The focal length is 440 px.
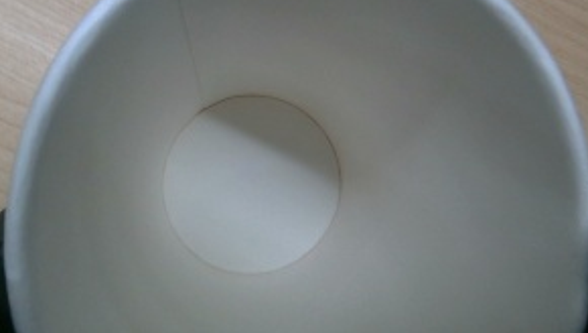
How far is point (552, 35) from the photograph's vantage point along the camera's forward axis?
19.5 centimetres

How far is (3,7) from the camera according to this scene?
0.15 metres

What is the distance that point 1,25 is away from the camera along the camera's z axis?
0.505 feet

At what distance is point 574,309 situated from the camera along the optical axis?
71 millimetres

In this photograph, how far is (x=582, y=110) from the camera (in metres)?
0.19

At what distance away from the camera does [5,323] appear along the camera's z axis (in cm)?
6.0

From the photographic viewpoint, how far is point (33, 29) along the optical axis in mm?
156

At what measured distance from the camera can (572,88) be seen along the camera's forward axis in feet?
0.64
